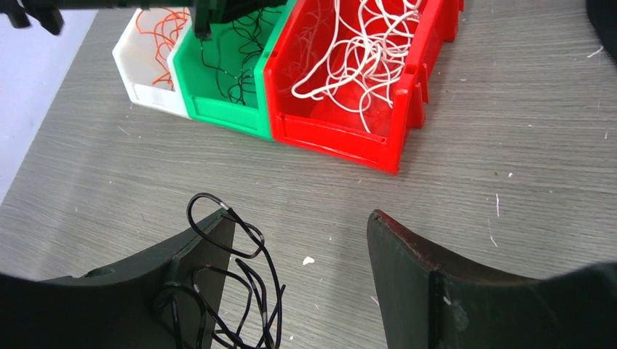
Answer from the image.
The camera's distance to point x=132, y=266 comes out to eighty millimetres.
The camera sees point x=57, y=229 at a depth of four hundred forty-five millimetres.
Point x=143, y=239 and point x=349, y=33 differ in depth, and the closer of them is point x=349, y=33.
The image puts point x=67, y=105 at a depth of five hundred fifty-three millimetres.
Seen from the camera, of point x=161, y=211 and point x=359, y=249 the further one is point x=161, y=211.
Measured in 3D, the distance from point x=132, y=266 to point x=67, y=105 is six hundred twenty-four millimetres.
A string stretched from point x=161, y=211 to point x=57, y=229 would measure two hundred four millimetres.
